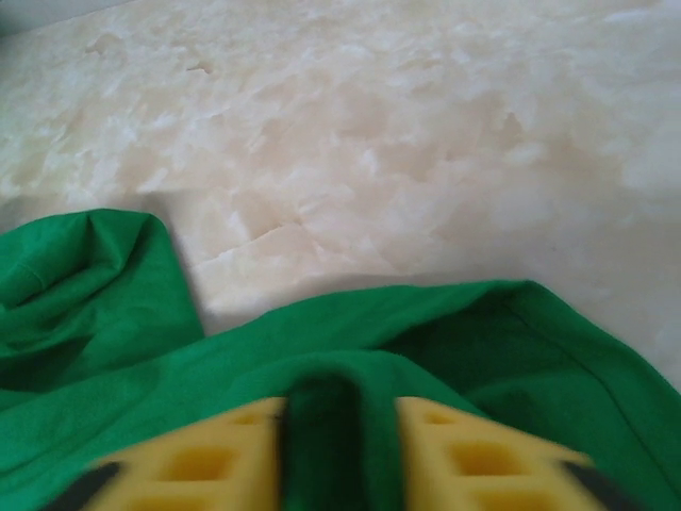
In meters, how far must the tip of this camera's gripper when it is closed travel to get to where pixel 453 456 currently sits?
0.03

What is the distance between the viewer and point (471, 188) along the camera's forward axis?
0.671 ft

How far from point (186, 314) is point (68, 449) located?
0.257 ft

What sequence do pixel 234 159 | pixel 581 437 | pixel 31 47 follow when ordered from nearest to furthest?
1. pixel 581 437
2. pixel 234 159
3. pixel 31 47

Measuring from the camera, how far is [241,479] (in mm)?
60

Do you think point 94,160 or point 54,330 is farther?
point 94,160

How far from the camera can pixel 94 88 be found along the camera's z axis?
373 mm

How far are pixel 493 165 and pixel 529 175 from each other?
0.058ft

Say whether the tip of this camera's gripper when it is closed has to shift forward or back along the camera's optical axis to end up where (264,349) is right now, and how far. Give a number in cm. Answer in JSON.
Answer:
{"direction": "forward", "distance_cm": 8.9}

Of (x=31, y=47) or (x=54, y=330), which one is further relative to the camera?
(x=31, y=47)

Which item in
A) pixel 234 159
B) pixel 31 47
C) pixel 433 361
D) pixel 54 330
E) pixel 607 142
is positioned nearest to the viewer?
pixel 433 361

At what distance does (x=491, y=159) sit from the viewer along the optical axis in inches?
8.17

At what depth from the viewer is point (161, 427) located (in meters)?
0.17

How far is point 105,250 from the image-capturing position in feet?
0.79

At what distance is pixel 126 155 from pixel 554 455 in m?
0.34

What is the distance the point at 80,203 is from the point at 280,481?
0.30 meters

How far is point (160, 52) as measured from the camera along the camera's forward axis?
35.9 cm

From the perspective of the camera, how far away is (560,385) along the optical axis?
0.15 m

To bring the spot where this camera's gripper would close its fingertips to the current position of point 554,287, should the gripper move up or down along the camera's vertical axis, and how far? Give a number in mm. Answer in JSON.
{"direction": "up", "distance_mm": 24}

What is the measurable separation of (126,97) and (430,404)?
0.37 meters

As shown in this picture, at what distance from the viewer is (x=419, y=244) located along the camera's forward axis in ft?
0.66

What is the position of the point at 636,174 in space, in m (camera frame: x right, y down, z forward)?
(0.129, -0.037, 0.180)

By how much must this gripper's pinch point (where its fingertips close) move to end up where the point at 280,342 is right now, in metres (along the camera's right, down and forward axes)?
(-0.027, 0.000, 0.089)

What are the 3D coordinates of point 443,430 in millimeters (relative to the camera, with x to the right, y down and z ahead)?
(18, 30, 73)

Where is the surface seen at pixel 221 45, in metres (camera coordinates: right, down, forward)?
(-0.094, -0.171, 0.330)

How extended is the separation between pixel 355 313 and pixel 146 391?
0.335 feet

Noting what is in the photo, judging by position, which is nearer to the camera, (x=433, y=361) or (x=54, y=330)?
(x=433, y=361)
